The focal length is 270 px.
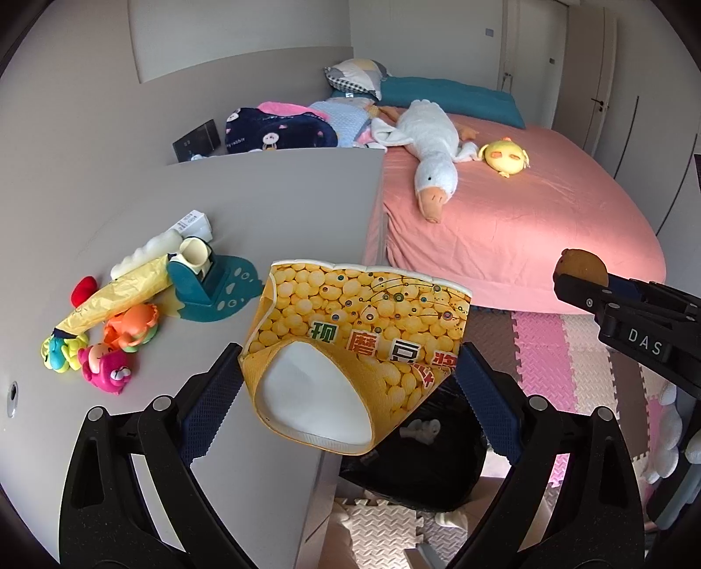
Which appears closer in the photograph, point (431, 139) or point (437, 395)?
point (437, 395)

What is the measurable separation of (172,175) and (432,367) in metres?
0.558

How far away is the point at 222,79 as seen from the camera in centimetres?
56.8

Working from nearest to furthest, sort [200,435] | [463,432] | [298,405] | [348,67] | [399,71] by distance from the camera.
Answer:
[200,435] < [298,405] < [463,432] < [348,67] < [399,71]

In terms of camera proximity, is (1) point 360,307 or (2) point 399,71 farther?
(2) point 399,71

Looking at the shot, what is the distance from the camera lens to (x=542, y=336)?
929 mm

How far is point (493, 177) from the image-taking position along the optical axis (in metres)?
0.897

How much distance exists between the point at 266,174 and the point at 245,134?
347 millimetres

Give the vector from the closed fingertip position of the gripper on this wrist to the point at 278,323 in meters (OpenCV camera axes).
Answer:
(-0.033, -0.015, -0.013)

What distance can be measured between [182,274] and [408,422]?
790 mm

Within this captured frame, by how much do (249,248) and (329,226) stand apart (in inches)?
3.33

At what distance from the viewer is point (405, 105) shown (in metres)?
1.519

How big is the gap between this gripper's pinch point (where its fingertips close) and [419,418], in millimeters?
772

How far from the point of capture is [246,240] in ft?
0.874

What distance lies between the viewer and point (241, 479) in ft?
0.399

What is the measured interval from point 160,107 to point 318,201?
502 millimetres

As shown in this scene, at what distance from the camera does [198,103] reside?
0.516 metres

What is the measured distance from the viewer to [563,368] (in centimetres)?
81.8

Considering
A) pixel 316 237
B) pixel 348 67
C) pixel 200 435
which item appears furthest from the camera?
pixel 348 67

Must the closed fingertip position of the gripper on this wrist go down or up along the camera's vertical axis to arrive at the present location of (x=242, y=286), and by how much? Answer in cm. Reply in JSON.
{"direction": "up", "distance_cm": 2.8}

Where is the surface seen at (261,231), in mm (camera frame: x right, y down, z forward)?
(-96, -51, 274)

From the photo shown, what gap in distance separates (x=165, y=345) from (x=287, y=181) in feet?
0.839

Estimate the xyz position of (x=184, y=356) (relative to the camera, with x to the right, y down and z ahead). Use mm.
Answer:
(-133, 61, 179)

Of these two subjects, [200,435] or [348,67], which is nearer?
[200,435]

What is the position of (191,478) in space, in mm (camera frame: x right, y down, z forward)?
(-37, 45, 40)

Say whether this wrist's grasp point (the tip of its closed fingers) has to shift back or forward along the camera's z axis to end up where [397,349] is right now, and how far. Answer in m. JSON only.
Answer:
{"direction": "back", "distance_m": 0.021}

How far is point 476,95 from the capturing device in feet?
4.708
